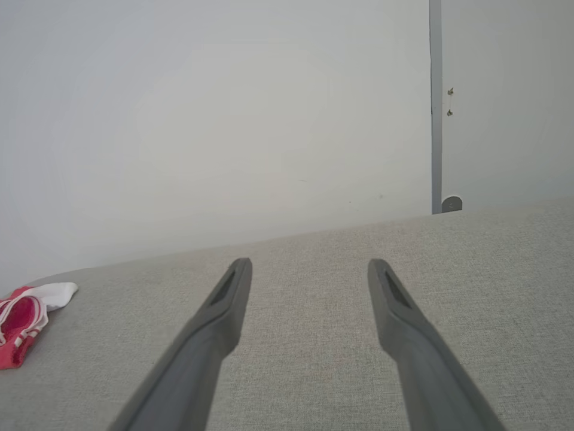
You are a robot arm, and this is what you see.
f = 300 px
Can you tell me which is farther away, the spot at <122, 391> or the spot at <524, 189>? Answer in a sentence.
Between the spot at <122, 391> and the spot at <524, 189>, the greater distance from the camera belongs to the spot at <524, 189>.
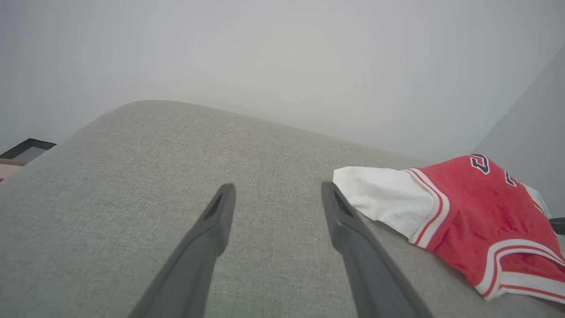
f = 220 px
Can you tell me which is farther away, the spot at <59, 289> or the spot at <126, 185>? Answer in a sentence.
Between the spot at <59, 289> and the spot at <126, 185>, the greater distance from the camera belongs to the spot at <126, 185>.
